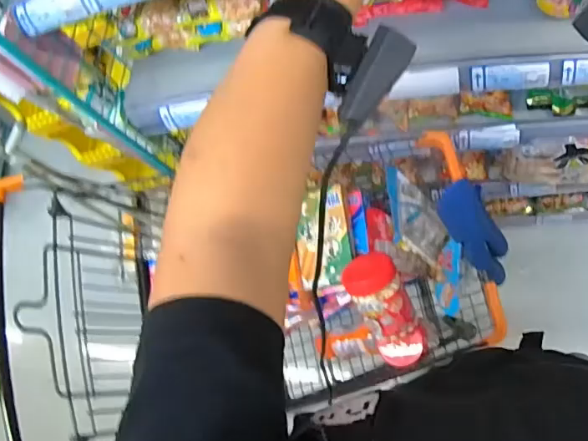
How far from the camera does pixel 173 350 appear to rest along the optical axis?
232 millimetres

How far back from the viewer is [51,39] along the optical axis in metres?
0.549

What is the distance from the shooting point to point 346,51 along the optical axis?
321 millimetres

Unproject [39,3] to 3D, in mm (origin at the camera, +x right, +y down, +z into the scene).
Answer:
(-277, -208, 452)

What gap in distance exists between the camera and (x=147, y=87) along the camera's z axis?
2.286ft

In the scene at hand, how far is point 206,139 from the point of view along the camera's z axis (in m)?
0.269

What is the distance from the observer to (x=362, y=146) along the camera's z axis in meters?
0.768

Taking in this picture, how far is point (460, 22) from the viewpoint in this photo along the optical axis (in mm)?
570

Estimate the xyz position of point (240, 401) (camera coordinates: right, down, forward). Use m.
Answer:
(-0.028, 0.083, 0.229)

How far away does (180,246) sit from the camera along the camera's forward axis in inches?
9.96

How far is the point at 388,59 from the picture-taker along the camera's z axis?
320 mm
